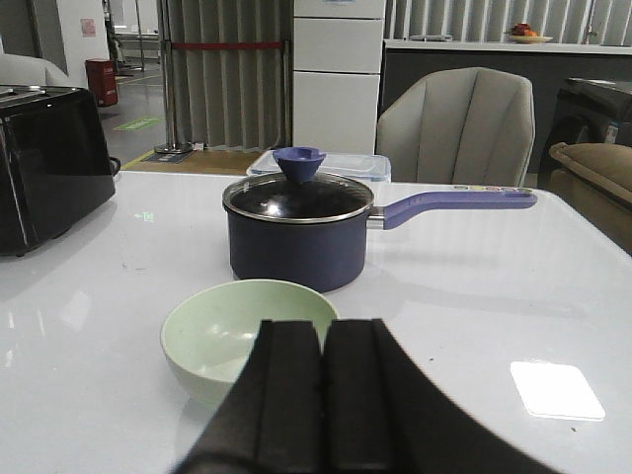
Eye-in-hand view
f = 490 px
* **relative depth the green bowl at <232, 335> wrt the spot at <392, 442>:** 374 millimetres.
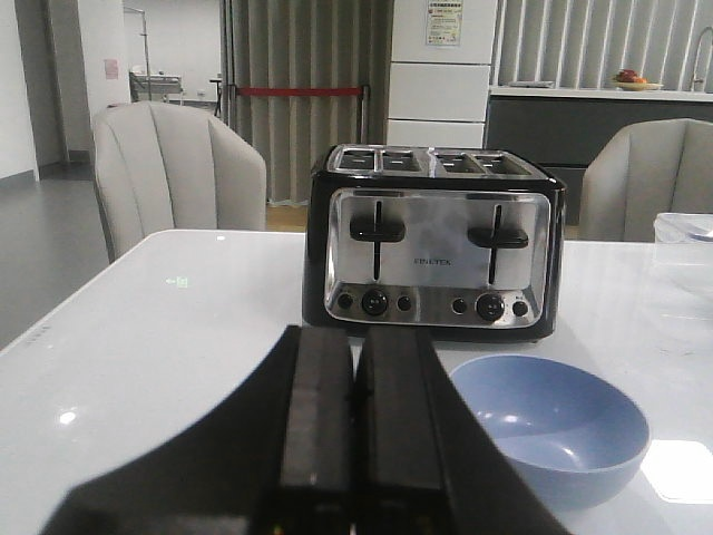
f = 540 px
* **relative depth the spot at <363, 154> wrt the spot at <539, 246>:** 137 millimetres.
